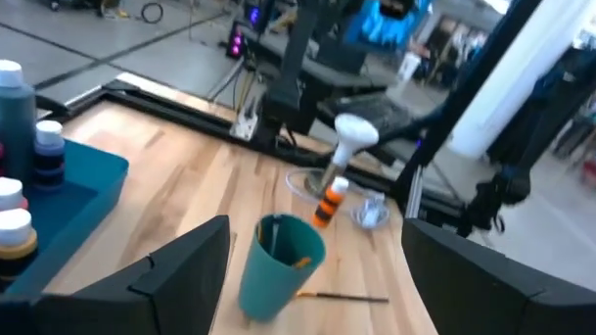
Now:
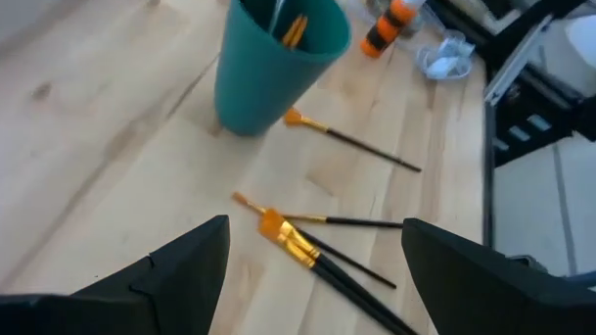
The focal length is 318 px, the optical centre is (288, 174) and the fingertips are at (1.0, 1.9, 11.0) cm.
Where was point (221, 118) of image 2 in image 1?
[246, 313]
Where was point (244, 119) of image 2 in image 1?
[265, 311]
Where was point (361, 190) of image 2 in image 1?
[356, 332]
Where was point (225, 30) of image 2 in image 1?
[247, 262]
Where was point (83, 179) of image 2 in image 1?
out of view
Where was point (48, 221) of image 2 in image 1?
out of view
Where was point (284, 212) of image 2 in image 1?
out of view
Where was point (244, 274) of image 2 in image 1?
out of view
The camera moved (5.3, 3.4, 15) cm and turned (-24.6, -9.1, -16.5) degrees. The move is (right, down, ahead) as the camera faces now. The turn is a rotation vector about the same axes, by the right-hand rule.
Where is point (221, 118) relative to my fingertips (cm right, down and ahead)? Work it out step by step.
Match in image 1: (246, 313)
Lens distortion: small
Corrected for the turn = (246, 313) rotated by (24.6, 9.1, 16.5) degrees = (283, 160)
Disparity in x = 283 - 221 = 62 px
Pixels from centre = 283 - 288 = -5 px
Depth = (focal length · move right - pixels from centre · move ahead) / disparity = (318 · 5.3 - (-5) · 15) / 62 = (1685.4 - (-75)) / 62 = 1760.4 / 62 = 28.4 cm
Right of the camera = (x - centre x) · depth / focal length = (221 - 288) · 28.4 / 318 = -6.0 cm
Down from the camera = (y - centre y) · depth / focal length = (118 - 174) · 28.4 / 318 = -5.0 cm
From the fingertips = (right, down, depth) - fingertips = (-6.0, -5.0, 28.4) - (1.0, 1.9, 11.0) = (-7.0, -6.9, 17.4) cm
Between the fingers? no
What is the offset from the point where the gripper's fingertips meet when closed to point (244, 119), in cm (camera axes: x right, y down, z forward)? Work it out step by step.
Match in image 1: (265, 311)
Lens distortion: small
Corrected for the turn = (265, 311) rotated by (24.6, 9.1, 16.5) degrees = (299, 164)
Disparity in x = 299 - 244 = 55 px
Pixels from centre = 299 - 288 = 11 px
Depth = (focal length · move right - pixels from centre · move ahead) / disparity = (318 · 5.3 - 11 · 15) / 55 = (1685.4 - 165) / 55 = 1520.4 / 55 = 27.6 cm
Right of the camera = (x - centre x) · depth / focal length = (244 - 288) · 27.6 / 318 = -3.8 cm
Down from the camera = (y - centre y) · depth / focal length = (119 - 174) · 27.6 / 318 = -4.8 cm
From the fingertips = (right, down, depth) - fingertips = (-3.8, -4.8, 27.6) - (1.0, 1.9, 11.0) = (-4.8, -6.7, 16.6) cm
Between the fingers? no
